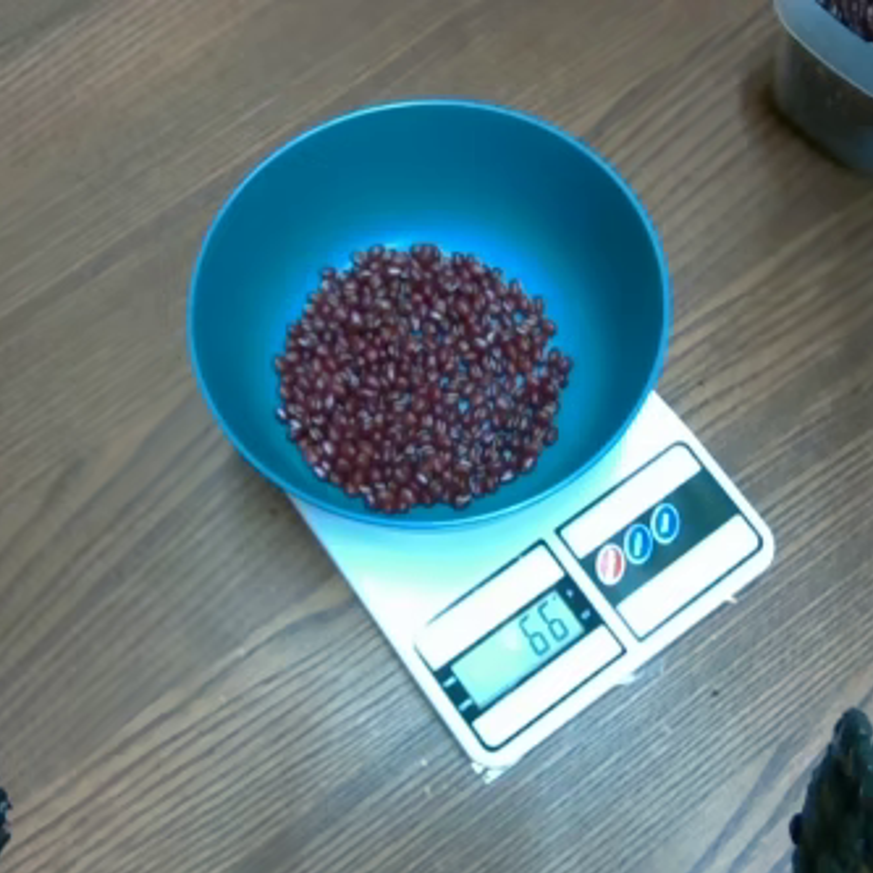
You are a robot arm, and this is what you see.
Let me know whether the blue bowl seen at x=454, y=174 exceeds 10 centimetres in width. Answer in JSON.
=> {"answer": true}
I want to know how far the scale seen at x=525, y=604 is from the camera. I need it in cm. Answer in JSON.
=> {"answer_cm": 34}
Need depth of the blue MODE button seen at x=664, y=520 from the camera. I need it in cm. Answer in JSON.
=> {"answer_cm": 35}
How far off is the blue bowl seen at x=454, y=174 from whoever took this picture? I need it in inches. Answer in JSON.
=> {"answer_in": 14}
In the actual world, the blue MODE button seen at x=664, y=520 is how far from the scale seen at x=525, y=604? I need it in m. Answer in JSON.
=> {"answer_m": 0.07}
